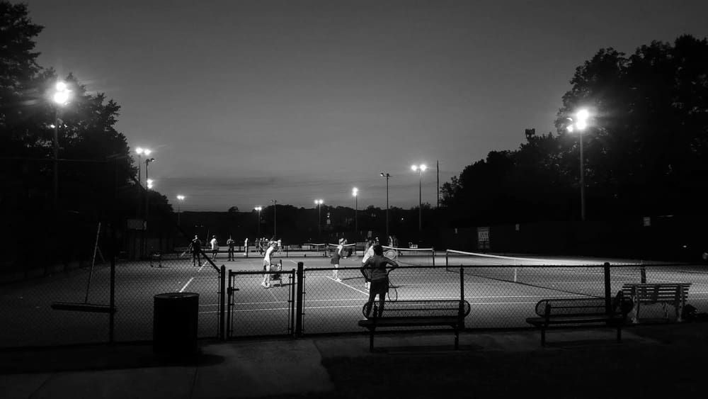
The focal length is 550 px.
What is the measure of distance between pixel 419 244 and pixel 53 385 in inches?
2601

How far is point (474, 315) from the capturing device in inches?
531

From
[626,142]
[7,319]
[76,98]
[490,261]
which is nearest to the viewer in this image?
[7,319]

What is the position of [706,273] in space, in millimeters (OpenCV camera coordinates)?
(18257, 3809, 28625)

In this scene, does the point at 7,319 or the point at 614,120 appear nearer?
the point at 7,319

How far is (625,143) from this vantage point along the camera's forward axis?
175 feet

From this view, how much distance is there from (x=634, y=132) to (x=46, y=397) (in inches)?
2194

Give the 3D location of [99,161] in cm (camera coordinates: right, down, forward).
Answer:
(-436, -64, 948)

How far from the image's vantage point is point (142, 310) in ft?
48.3

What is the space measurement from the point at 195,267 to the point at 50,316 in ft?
69.8

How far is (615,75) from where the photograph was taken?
56.4 meters

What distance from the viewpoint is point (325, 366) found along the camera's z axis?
327 inches

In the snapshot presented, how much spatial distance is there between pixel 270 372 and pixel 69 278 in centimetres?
2197

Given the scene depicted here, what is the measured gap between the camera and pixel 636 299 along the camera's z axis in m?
12.2

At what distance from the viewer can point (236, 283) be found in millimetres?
22359

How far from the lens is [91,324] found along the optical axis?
1239 cm

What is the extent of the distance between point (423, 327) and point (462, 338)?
1.19 metres

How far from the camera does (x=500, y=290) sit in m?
19.7

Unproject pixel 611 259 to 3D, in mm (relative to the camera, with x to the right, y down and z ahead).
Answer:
(20202, 4724, 43438)

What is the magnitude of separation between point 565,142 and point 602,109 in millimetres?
5554

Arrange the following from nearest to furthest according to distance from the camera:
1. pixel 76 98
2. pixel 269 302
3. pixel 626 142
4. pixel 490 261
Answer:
pixel 269 302, pixel 490 261, pixel 626 142, pixel 76 98

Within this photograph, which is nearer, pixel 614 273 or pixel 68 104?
pixel 614 273

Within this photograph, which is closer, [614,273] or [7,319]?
[7,319]
